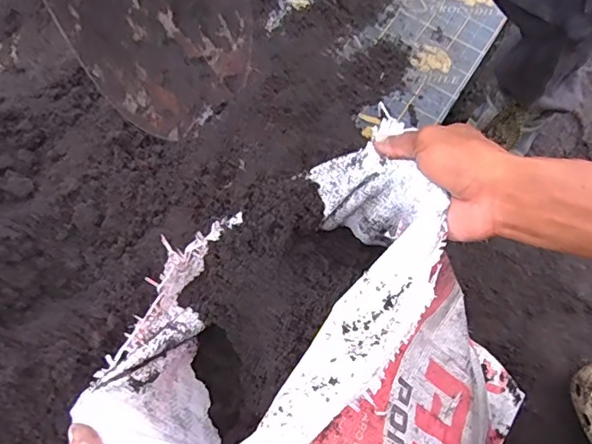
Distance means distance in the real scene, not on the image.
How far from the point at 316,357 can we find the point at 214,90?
0.341 meters

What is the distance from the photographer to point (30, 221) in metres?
0.691

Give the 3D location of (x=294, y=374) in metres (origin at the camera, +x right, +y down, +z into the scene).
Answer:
(-0.001, 0.113, 0.364)

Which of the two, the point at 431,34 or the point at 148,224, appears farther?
the point at 431,34

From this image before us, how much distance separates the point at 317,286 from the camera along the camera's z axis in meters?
0.507

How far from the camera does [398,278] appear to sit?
1.283 ft

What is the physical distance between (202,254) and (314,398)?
25.5 cm

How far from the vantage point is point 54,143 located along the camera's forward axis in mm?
789

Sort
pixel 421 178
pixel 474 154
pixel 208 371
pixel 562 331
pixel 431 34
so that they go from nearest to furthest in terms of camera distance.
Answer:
pixel 474 154 < pixel 421 178 < pixel 208 371 < pixel 562 331 < pixel 431 34

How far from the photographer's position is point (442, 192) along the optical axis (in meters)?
0.385

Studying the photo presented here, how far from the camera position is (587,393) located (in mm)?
635

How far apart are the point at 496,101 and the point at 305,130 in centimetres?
27.6

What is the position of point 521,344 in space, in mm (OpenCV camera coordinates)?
(329, 179, 697)

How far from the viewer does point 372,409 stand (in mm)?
435

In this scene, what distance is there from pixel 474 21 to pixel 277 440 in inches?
31.07

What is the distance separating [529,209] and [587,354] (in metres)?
0.474

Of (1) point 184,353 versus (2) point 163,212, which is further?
(2) point 163,212

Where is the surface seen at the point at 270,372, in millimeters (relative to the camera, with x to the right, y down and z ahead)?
(-24, 145, 475)

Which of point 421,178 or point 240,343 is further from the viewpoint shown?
point 240,343

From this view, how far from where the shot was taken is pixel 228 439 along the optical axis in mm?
518

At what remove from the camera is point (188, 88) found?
569 mm

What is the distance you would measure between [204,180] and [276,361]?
1.174 feet

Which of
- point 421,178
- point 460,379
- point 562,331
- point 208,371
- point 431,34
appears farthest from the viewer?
point 431,34
